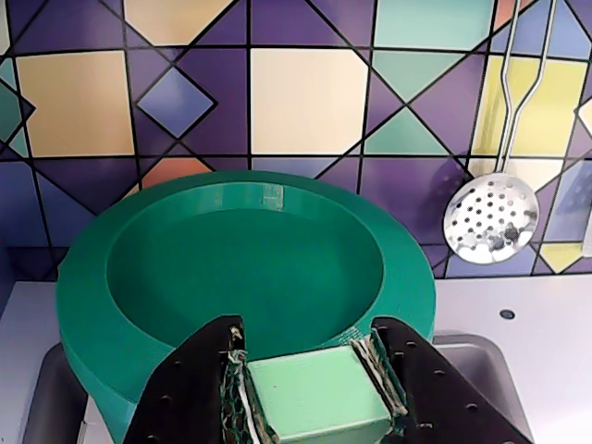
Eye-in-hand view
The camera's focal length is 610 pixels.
How far from the spot at pixel x=338, y=80 is the spot at pixel x=489, y=70? I need it in cm. Just the number. Answer: 8.2
How far off is the spot at pixel x=213, y=102 from whoever took this picture? I need it in cm. Just the number. Answer: 31.1
From where this photo was taken, how far away is the spot at pixel x=535, y=312? I need it in cm. Just the number. Answer: 36.9
What's the range from the camera to the spot at pixel x=401, y=137? I need it in cm. Just the number. Answer: 33.4
Estimate the real-world distance between the spot at pixel x=213, y=102 and the spot at pixel x=542, y=42. I need it in cm. Just the number. Answer: 17.6
Tell me how far into the scene the spot at pixel x=234, y=154 sits, measured from the camera. I need it in cm. Just the number. Answer: 32.9
